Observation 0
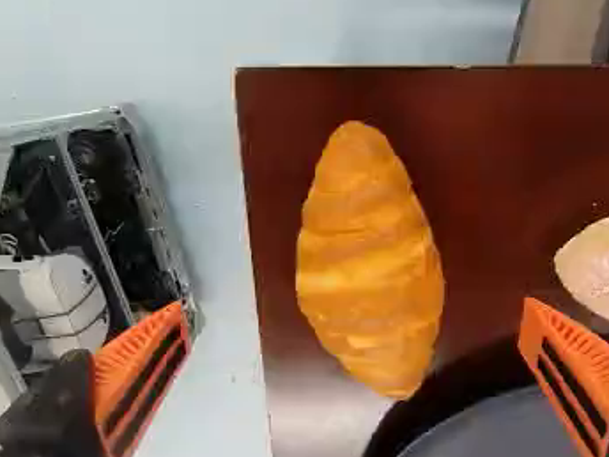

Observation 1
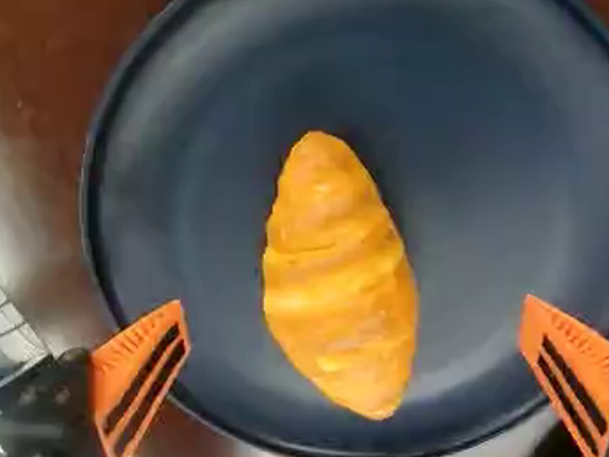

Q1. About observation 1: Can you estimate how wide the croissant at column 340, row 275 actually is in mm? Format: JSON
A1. {"estimate_mm": 63}

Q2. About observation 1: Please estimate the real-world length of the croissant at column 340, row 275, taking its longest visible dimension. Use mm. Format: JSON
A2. {"estimate_mm": 116}

